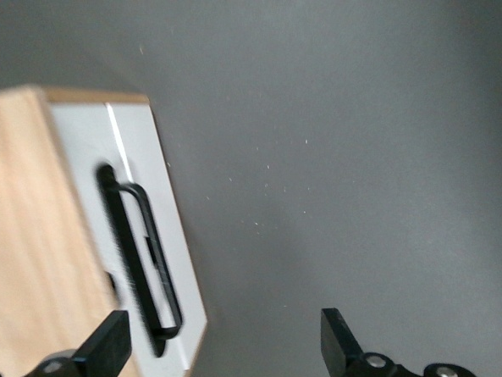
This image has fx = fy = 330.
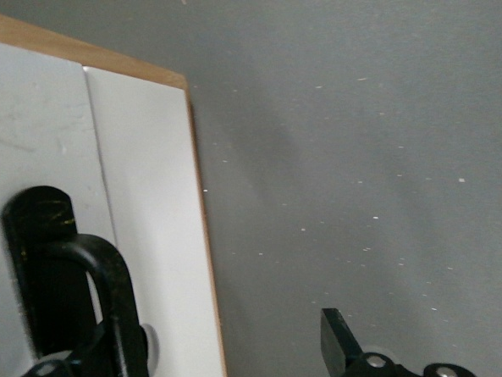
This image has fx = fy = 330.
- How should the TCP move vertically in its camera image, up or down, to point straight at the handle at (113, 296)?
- That's a move up.
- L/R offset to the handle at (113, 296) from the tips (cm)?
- Estimate: 4.2 cm left.
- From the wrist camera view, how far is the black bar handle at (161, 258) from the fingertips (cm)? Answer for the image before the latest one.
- Distance is 17.0 cm.
